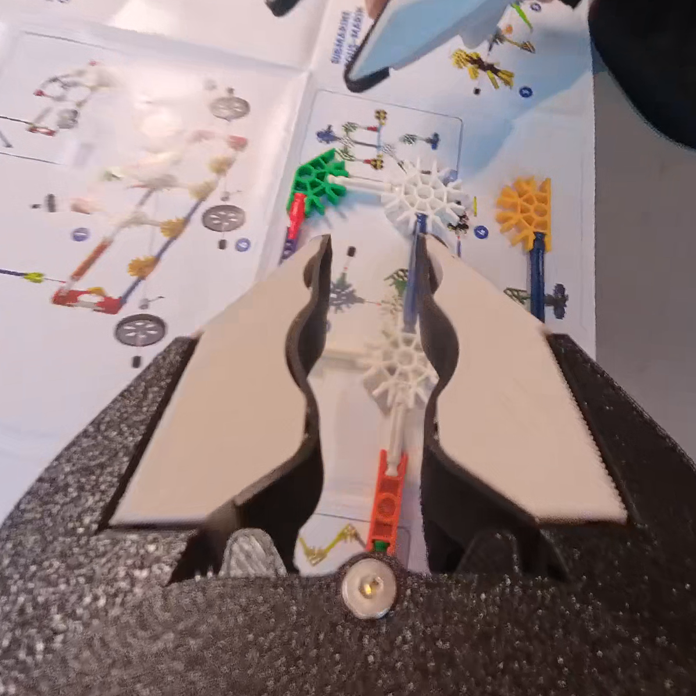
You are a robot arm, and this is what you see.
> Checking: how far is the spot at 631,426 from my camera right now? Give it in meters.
0.075 meters.
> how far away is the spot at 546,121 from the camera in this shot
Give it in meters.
0.217 meters.
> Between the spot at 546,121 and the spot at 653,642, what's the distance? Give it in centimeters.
23.3 centimeters.
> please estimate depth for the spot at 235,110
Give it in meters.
0.214 meters.
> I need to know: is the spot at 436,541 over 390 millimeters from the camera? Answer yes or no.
No.
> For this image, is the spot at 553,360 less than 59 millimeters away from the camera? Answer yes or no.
No.
